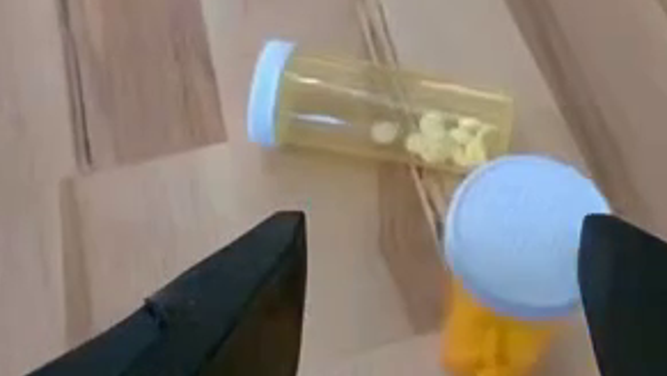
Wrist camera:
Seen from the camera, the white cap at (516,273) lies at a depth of 11.2 cm.
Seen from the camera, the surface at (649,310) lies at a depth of 8.4 cm.
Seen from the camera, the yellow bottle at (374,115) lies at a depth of 19.5 cm.
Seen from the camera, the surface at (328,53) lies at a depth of 21.3 cm.
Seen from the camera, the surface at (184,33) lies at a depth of 22.0 cm.
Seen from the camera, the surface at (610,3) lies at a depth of 21.4 cm.
